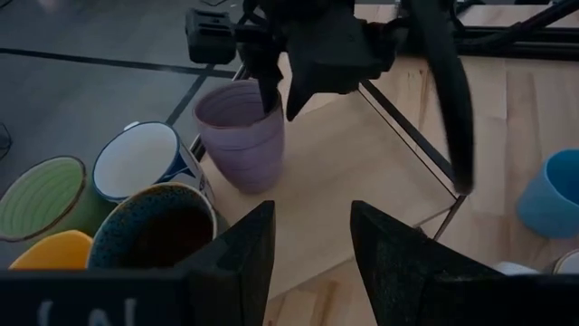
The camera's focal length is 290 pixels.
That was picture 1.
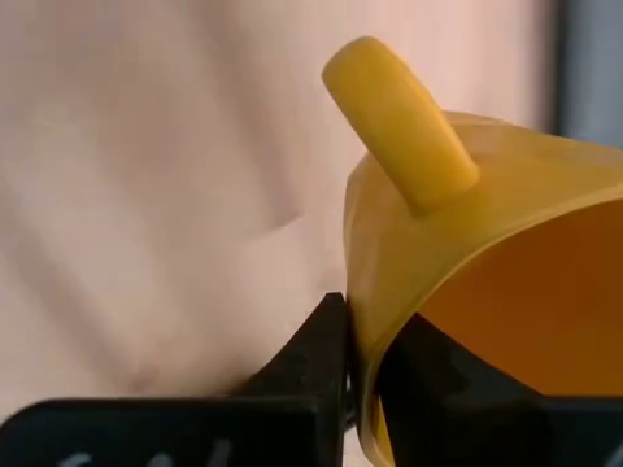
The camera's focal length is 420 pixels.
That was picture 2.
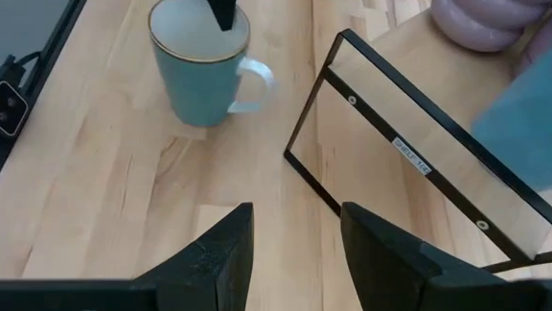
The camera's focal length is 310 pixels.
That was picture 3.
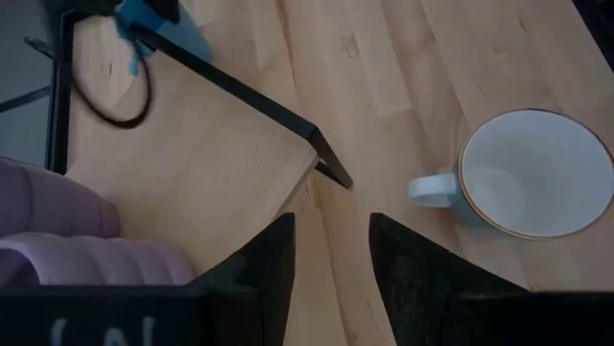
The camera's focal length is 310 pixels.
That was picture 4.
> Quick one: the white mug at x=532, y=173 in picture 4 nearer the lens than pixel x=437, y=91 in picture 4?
yes
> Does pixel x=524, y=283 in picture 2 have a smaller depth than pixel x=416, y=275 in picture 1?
no
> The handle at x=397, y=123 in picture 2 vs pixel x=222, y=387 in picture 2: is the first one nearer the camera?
yes
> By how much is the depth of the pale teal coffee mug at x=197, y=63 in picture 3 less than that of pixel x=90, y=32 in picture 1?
8 feet
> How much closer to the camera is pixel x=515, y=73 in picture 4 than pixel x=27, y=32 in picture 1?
9 feet
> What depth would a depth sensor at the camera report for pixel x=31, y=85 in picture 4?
approximately 2 feet
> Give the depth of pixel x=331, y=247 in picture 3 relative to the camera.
approximately 1 foot
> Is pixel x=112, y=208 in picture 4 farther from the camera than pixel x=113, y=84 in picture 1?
no
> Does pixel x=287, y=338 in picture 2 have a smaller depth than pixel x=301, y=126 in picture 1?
yes
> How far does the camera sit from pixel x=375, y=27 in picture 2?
approximately 1 foot
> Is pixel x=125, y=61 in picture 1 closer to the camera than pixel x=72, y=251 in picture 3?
no
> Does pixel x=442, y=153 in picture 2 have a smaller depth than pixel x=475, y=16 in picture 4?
yes
